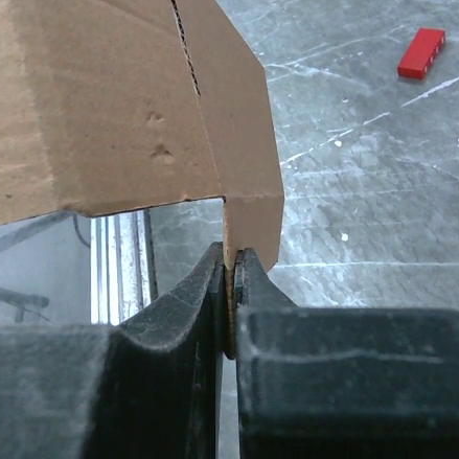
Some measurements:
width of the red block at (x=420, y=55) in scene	1.2 in
